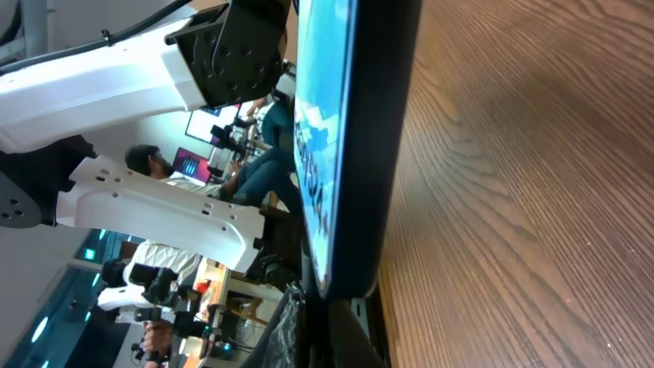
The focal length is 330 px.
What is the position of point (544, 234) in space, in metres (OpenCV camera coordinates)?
(0.175, 0.042, 0.262)

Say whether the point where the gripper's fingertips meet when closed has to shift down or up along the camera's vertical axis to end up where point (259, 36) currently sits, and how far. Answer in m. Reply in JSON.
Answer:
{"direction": "up", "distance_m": 0.130}

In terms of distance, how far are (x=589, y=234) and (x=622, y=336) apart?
67 millimetres

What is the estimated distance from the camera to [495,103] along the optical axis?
36.4 cm

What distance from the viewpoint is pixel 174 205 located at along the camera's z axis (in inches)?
13.96

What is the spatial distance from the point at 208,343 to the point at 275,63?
156.2 centimetres

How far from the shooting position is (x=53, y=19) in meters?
2.812

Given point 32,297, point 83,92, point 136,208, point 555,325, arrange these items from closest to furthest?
1. point 555,325
2. point 83,92
3. point 136,208
4. point 32,297

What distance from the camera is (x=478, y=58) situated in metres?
0.417

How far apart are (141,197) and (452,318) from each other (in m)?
0.332

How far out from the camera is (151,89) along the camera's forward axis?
0.828ft

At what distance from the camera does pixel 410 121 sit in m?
0.515

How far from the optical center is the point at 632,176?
8.78 inches

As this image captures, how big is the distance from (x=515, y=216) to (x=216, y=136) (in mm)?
2271

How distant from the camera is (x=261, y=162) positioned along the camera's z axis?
194.1 cm

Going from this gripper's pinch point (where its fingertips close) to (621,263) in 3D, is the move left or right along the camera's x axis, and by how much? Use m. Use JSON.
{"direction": "right", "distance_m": 0.192}

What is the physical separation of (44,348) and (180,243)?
4.415 metres

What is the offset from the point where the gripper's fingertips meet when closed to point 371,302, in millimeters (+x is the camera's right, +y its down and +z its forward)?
(60, 116, 321)

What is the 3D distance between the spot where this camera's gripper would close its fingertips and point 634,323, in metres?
0.217

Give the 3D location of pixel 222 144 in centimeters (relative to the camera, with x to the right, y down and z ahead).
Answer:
(-71.8, -26.5, 233.5)

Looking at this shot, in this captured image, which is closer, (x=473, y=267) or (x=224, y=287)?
(x=473, y=267)

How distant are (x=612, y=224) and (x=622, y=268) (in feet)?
0.099

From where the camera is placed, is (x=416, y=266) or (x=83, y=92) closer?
(x=83, y=92)

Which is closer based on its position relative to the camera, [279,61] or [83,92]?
[279,61]

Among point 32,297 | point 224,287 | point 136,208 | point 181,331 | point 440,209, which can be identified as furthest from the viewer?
point 32,297

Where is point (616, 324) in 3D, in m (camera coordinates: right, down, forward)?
(0.181, 0.088, 0.203)

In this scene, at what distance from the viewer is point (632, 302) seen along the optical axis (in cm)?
20.0
